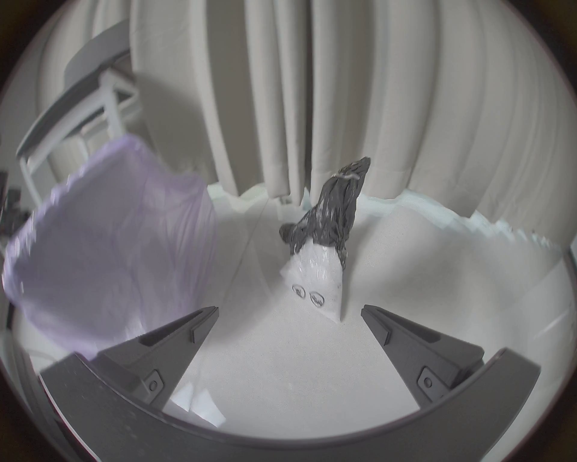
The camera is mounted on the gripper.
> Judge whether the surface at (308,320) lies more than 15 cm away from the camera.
Yes
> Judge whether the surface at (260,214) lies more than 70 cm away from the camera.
No
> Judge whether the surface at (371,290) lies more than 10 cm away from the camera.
Yes
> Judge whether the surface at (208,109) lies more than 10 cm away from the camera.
Yes
